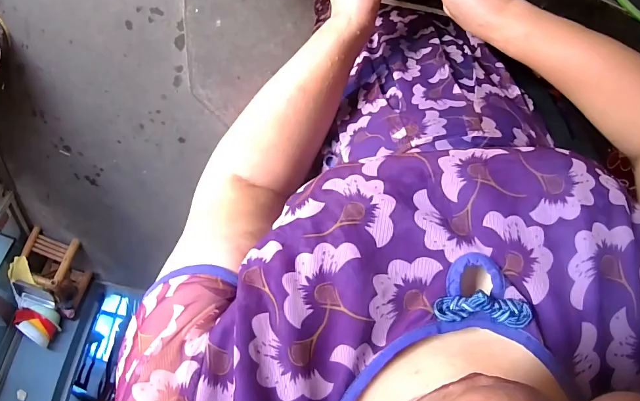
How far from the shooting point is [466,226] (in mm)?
220

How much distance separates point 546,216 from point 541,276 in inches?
1.39

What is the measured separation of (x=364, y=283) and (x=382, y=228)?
0.110 ft

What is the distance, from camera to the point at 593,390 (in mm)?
145

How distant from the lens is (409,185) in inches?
9.25

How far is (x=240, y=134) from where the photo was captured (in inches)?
14.68

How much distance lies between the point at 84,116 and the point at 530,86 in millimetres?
1853

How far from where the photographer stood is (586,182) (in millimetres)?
198

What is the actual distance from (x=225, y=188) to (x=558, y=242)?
0.267 m

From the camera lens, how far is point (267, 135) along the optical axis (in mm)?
370

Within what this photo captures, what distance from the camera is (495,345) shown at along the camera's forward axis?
19.3 cm

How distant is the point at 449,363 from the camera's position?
0.191 metres

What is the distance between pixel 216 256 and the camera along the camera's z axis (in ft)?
0.853

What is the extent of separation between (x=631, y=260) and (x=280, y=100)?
31.7 centimetres

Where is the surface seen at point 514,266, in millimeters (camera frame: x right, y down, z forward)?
(102, 38, 196)

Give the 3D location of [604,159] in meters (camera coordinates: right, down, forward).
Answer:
(0.272, -0.028, 0.317)

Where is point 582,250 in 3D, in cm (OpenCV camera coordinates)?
(13.5, 3.1, 17.7)
